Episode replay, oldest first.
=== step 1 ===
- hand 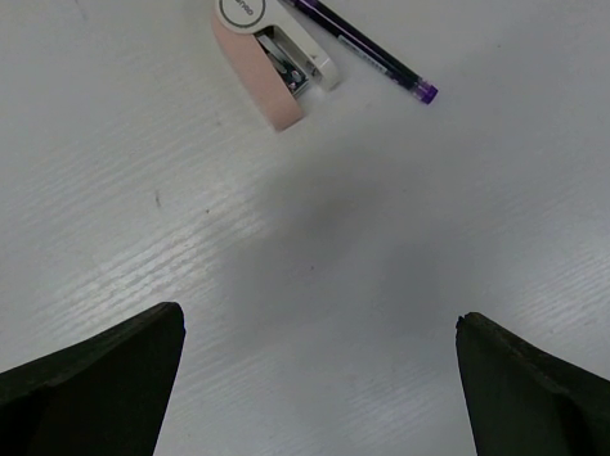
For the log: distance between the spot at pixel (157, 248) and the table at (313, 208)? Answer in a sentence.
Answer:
The straight-line distance between the spot at pixel (157, 248) and the table at (313, 208) is 83 mm.
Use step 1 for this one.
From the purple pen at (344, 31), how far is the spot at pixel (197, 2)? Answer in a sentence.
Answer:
The straight-line distance between the purple pen at (344, 31) and the spot at pixel (197, 2) is 75 mm.
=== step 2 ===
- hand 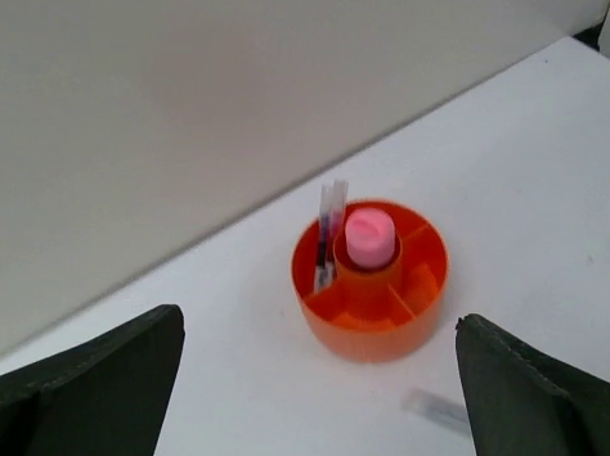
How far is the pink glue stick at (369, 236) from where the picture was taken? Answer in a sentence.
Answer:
The pink glue stick at (369, 236) lies at roughly 420 mm from the camera.
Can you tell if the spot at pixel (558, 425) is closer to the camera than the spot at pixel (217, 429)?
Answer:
yep
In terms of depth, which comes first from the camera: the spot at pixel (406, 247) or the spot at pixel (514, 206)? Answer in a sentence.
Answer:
The spot at pixel (406, 247) and the spot at pixel (514, 206) differ in depth, and the closer of them is the spot at pixel (406, 247).
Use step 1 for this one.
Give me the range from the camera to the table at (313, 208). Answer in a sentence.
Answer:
Relative to the camera, the table at (313, 208) sits at a depth of 269 mm.
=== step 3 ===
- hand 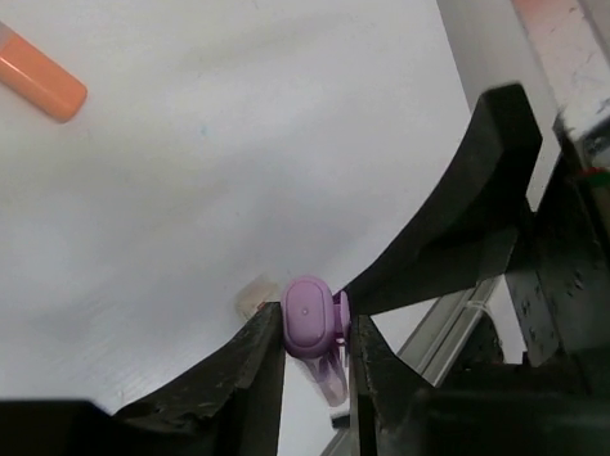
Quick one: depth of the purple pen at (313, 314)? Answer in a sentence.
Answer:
Along the camera's viewing axis, the purple pen at (313, 314) is 135 mm out.
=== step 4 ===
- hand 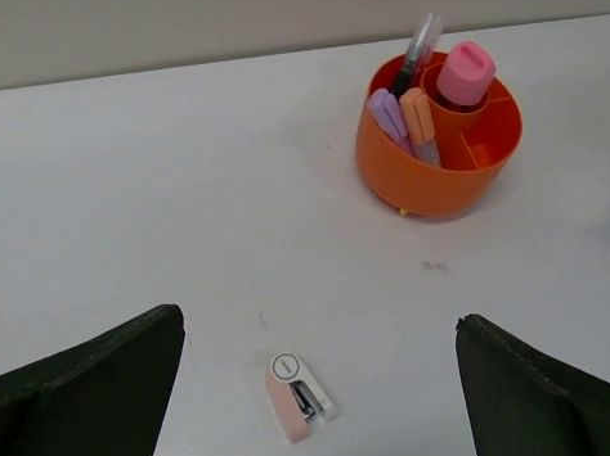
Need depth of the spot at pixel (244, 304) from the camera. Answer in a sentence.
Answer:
The distance from the camera to the spot at pixel (244, 304) is 448 mm.
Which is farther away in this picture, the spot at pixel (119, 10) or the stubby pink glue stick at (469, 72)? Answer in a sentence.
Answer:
Measured from the camera, the farther of the spot at pixel (119, 10) and the stubby pink glue stick at (469, 72) is the spot at pixel (119, 10).
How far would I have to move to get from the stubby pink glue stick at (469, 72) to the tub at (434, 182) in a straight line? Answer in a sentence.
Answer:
The tub at (434, 182) lies at a distance from the stubby pink glue stick at (469, 72) of about 96 mm.
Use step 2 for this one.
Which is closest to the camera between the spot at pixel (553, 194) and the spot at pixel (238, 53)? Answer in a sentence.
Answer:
When the spot at pixel (553, 194) and the spot at pixel (238, 53) are compared by distance to the camera, the closer is the spot at pixel (238, 53).
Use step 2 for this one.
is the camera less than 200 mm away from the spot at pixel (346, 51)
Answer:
nope
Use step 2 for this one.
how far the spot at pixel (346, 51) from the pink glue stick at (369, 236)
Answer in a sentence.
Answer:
Measured point to point, the spot at pixel (346, 51) and the pink glue stick at (369, 236) are 245 mm apart.
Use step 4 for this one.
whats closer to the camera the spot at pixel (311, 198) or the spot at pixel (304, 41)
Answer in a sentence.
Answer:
Between the spot at pixel (311, 198) and the spot at pixel (304, 41), the one closer to the camera is the spot at pixel (311, 198).
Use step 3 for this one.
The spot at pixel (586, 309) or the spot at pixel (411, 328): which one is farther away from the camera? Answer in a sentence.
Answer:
Between the spot at pixel (411, 328) and the spot at pixel (586, 309), the one that lies farther from the camera is the spot at pixel (411, 328).
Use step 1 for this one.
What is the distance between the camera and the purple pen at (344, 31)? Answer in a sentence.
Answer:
In camera coordinates, the purple pen at (344, 31) has a depth of 263 mm.
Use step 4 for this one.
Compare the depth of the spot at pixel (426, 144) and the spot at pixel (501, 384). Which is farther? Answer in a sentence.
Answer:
Between the spot at pixel (426, 144) and the spot at pixel (501, 384), the one lying at greater depth is the spot at pixel (426, 144).
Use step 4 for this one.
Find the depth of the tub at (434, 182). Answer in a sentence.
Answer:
In camera coordinates, the tub at (434, 182) has a depth of 448 mm.
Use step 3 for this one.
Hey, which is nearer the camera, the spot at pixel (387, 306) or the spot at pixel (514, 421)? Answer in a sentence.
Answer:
Of the spot at pixel (514, 421) and the spot at pixel (387, 306), the one nearer the lens is the spot at pixel (514, 421).
